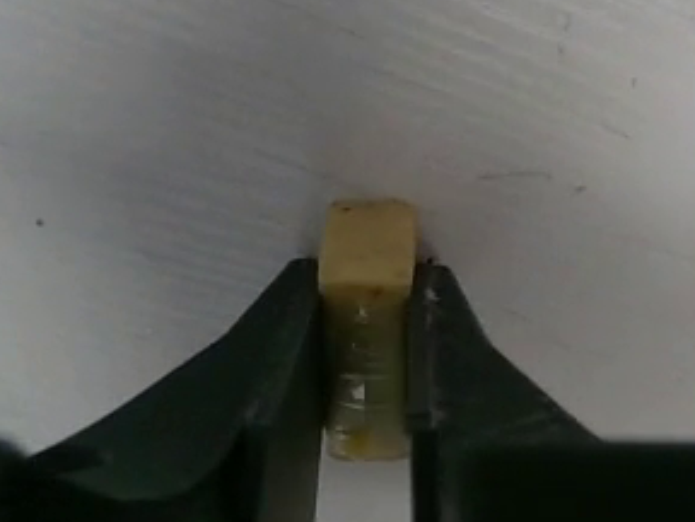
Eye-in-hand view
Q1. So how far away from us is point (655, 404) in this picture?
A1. 0.167m

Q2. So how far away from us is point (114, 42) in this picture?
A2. 0.133m

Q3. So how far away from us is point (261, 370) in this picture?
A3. 0.100m

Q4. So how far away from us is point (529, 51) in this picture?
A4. 0.131m

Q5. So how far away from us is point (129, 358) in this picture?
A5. 0.164m

